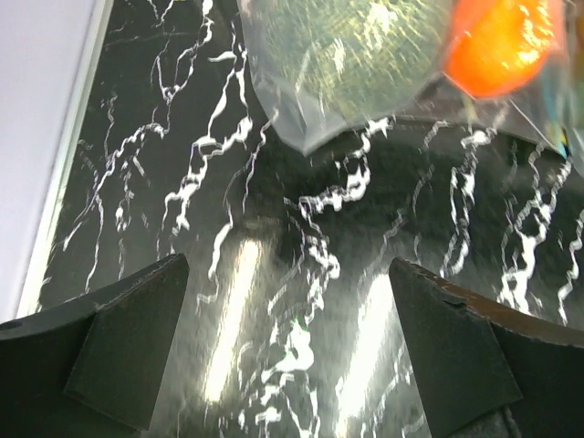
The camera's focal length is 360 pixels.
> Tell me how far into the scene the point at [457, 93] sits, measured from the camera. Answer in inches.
That's 10.6 in.
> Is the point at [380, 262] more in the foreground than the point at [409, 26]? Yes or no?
No.
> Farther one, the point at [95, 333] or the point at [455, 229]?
That's the point at [455, 229].
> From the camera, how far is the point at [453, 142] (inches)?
Approximately 11.5 in.
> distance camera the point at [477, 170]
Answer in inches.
11.4 in.
